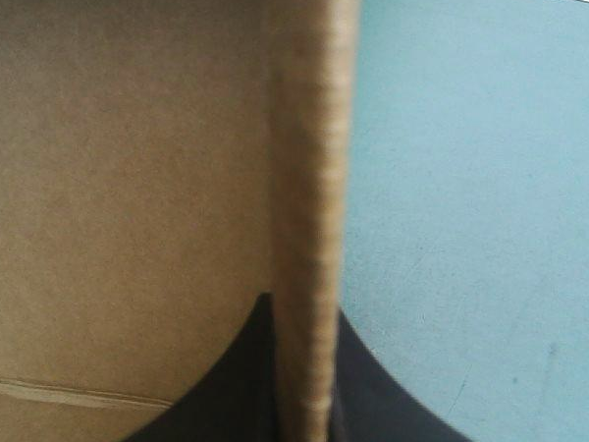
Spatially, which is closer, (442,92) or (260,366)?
(260,366)

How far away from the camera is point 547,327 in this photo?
1.246ft

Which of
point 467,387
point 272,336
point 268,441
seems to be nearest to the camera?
point 268,441

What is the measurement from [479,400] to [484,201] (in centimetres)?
16.0

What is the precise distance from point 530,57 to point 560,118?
71 mm

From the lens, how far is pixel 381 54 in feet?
1.58

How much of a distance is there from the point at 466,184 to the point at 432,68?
126 millimetres

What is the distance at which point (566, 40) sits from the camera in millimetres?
473

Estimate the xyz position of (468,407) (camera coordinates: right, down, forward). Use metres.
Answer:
(0.127, 0.135, 0.364)

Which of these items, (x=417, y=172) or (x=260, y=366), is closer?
(x=260, y=366)

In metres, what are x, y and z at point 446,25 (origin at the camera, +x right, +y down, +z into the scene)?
(0.154, -0.199, 0.489)

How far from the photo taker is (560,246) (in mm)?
401

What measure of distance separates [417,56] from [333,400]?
459 millimetres

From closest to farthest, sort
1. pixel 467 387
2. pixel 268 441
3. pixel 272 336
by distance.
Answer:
pixel 268 441 → pixel 272 336 → pixel 467 387

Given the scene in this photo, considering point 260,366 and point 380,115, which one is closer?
point 260,366

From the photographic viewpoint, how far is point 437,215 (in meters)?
0.42

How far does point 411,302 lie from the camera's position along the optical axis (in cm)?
39.3

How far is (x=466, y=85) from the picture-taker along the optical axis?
462 millimetres

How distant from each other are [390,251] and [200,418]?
1.157 feet

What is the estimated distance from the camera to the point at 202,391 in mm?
77

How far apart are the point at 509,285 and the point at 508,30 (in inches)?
10.21

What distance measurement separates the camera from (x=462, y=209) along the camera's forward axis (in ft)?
1.37

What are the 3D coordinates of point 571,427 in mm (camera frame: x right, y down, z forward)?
(196, 146, 354)
